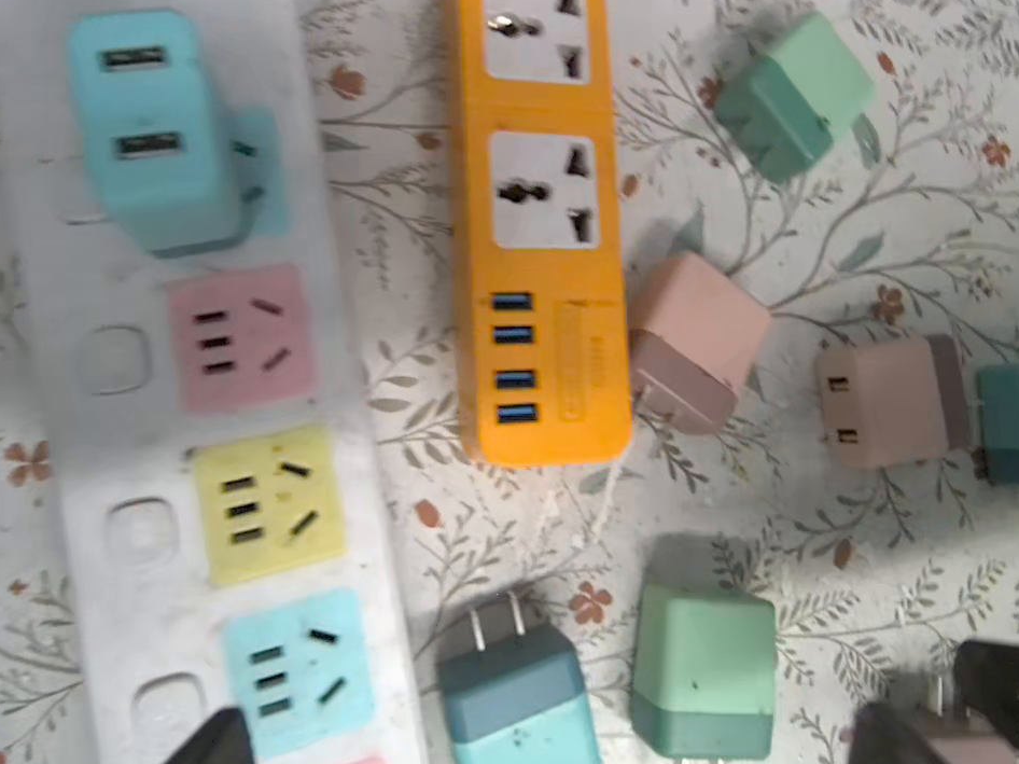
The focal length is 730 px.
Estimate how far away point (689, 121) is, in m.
0.28
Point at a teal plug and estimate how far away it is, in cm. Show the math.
Pixel: (516, 703)
Edge pixels: (451, 736), (588, 703)
Size in the image = √((588 − 451)² + (736 − 703)²) = 141 px
True size ≈ 4.0 cm
Depth = focal length × true size / size in the image = 730 × 4.0 / 141 = 20.7 cm
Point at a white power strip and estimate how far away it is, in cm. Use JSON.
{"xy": [156, 613], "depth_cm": 18.3}
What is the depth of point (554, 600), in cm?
24.2
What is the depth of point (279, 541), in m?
0.19
